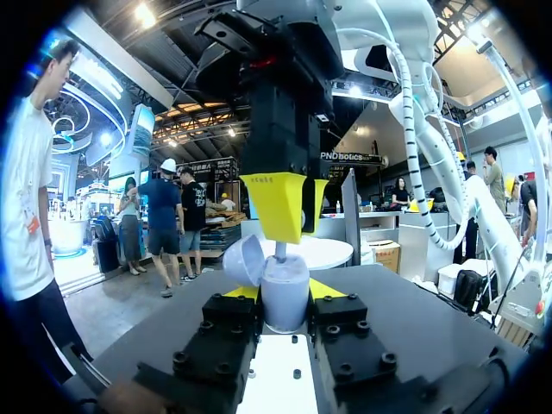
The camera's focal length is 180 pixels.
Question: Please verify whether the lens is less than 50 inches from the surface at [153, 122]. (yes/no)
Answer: No

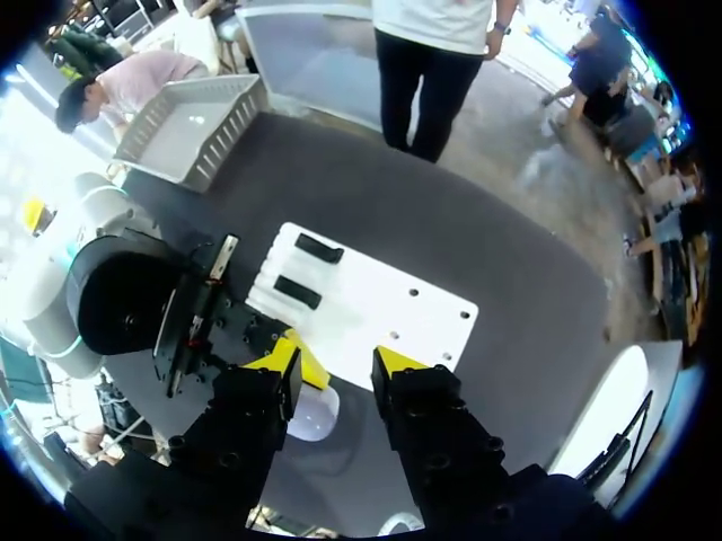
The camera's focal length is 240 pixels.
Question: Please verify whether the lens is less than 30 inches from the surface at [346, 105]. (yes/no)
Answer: No

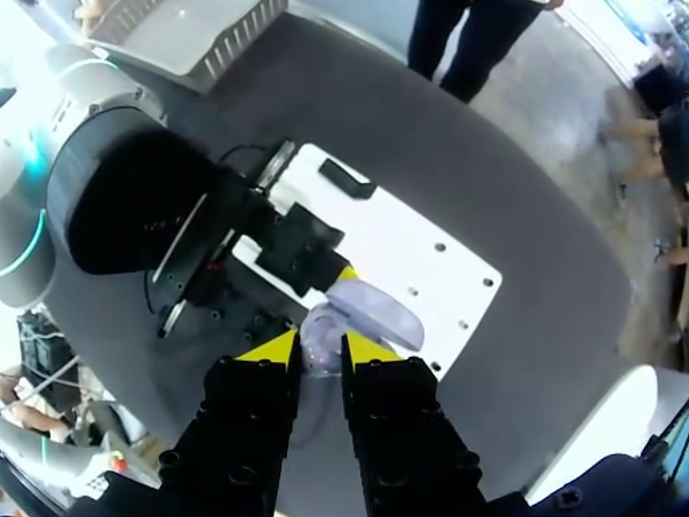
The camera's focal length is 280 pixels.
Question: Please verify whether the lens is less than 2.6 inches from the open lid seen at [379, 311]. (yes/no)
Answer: No

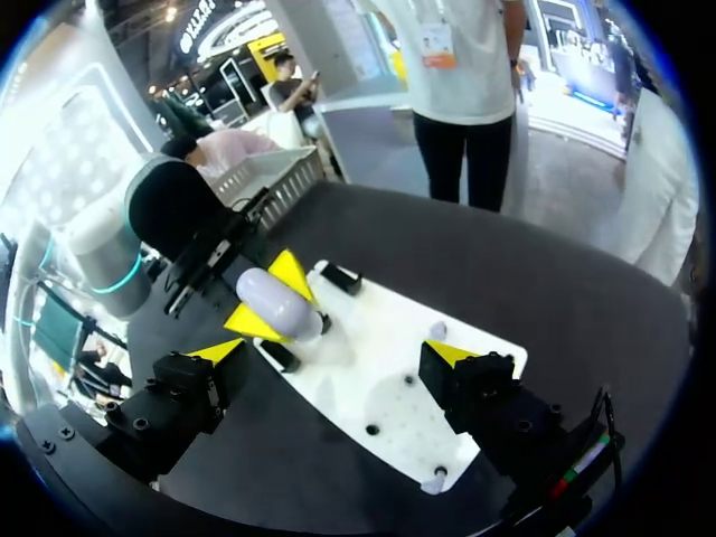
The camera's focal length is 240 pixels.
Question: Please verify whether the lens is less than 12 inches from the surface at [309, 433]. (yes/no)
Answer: Yes

